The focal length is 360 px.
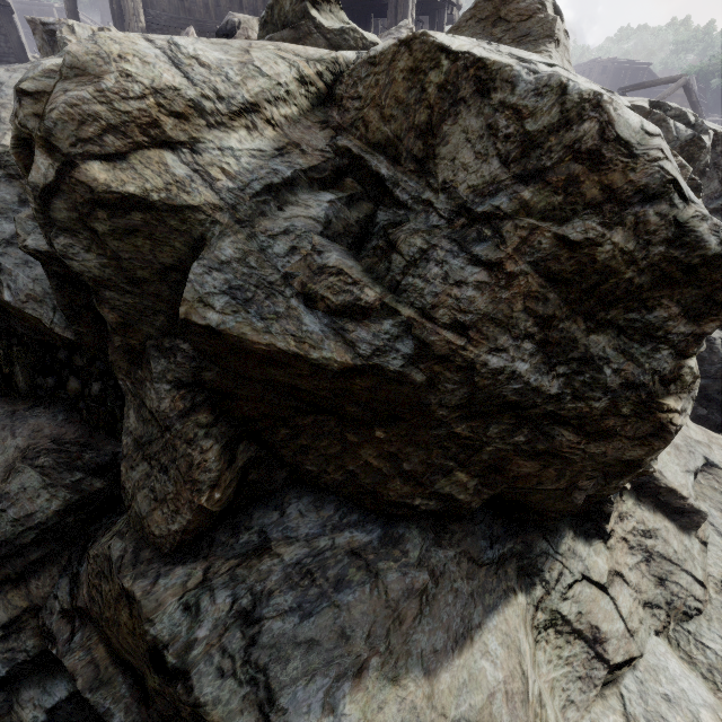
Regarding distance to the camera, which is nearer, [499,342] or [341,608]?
[499,342]

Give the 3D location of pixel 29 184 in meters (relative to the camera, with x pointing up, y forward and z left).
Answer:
(1.10, 2.25, 2.07)

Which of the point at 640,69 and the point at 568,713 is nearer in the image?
the point at 568,713

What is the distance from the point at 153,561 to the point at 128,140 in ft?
9.64

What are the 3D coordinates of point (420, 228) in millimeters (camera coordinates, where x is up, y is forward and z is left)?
(887, 2416, -396)

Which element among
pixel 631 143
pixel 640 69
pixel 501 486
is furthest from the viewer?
pixel 640 69

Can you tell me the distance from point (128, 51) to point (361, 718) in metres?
4.44

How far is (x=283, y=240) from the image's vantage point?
2273mm

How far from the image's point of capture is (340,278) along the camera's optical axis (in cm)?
223

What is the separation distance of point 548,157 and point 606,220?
52 cm

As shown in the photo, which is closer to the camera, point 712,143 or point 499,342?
point 499,342

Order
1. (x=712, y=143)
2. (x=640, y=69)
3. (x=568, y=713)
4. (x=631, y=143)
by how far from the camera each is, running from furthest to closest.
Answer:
(x=640, y=69) > (x=712, y=143) > (x=568, y=713) > (x=631, y=143)

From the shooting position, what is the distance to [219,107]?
233 cm

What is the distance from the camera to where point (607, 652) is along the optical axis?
3648 millimetres

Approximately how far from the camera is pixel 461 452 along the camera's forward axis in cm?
289

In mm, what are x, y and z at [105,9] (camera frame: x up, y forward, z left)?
(55151, 56656, 40102)

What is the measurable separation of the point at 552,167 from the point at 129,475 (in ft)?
13.1

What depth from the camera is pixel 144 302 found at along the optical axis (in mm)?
2613

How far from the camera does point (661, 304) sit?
7.93ft

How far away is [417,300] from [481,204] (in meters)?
0.76

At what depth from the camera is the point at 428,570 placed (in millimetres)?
3121

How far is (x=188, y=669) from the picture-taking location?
2.37 metres

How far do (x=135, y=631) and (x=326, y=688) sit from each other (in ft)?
4.67
